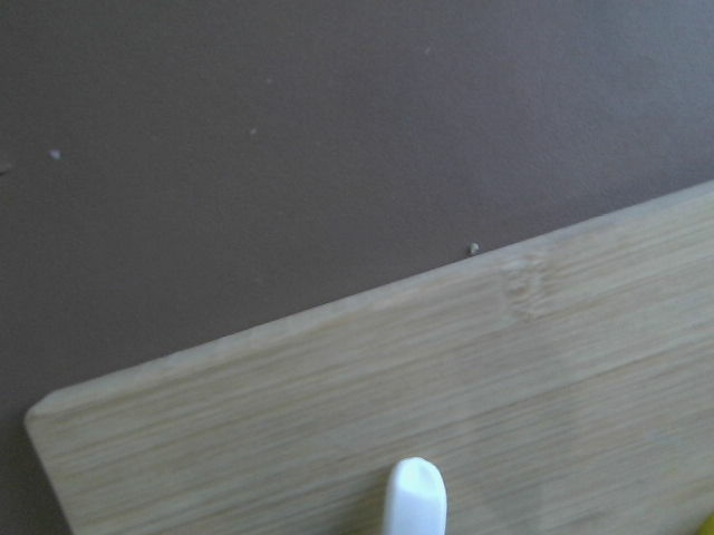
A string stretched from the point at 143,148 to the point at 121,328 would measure 0.053m.
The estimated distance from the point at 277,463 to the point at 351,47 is 0.120m.
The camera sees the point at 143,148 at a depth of 0.147m.
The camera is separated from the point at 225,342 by 0.144m.
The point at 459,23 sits 0.149m from the camera.
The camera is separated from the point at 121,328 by 0.152m.
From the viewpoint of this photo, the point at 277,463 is 0.144m away.
